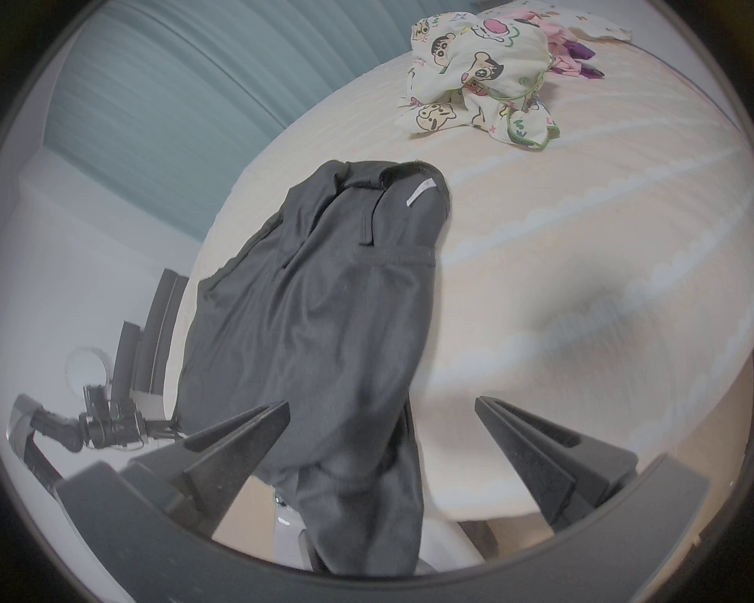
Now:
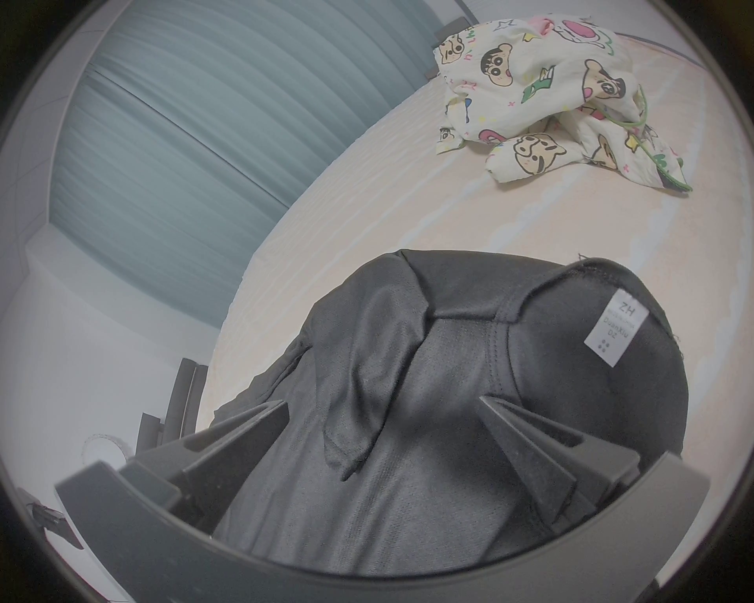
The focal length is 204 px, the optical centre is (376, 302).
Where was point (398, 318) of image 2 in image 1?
[314, 198]
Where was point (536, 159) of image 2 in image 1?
[431, 120]
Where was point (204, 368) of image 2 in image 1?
[184, 278]
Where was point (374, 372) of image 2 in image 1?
[297, 224]
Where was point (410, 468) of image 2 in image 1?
[301, 271]
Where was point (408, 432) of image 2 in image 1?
[305, 253]
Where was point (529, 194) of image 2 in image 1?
[420, 143]
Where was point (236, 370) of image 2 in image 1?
[219, 257]
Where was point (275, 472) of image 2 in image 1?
[235, 304]
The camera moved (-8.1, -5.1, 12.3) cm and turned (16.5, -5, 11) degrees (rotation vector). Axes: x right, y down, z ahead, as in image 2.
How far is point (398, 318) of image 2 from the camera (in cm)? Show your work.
Match in image 1: (314, 198)
Lens distortion: too large to triangulate
Estimated depth ≈ 12.5 cm
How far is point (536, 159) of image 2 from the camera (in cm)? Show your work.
Match in image 1: (431, 120)
Lens distortion: too large to triangulate
Estimated depth ≈ 11.5 cm
